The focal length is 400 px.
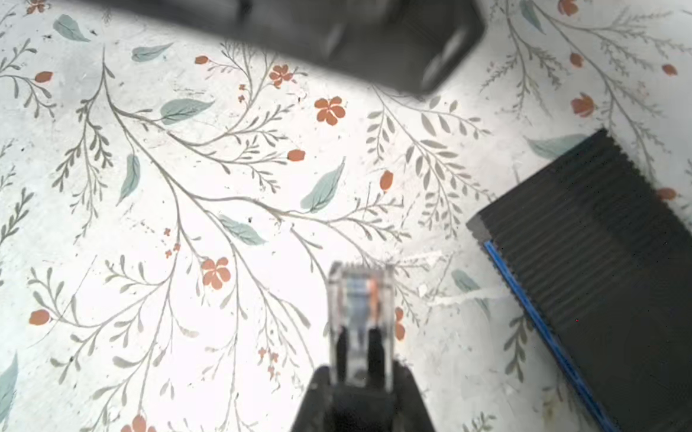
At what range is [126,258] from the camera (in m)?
0.214

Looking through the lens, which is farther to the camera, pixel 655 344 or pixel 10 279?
pixel 10 279

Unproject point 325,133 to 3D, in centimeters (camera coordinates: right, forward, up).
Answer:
(-1.1, 20.9, 4.2)

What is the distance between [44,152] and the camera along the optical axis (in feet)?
0.767

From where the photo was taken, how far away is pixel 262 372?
19.3cm

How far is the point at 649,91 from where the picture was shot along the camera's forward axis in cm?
18.6

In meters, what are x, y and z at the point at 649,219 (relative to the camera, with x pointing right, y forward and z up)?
(0.120, 0.154, -0.001)

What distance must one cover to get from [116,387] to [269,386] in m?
0.073

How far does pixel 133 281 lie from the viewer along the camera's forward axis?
0.692ft

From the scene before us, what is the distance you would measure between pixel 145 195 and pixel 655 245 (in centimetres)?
23.8

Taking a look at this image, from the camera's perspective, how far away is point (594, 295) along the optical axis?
15.3 centimetres

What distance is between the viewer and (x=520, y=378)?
0.176 meters

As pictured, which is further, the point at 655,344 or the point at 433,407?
the point at 433,407

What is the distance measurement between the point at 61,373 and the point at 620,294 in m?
0.250

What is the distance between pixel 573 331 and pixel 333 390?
0.112m

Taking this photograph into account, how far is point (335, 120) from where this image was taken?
21.0 cm

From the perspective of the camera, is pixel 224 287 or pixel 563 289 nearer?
pixel 563 289

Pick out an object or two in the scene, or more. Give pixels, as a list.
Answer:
- clear plug (362,307)
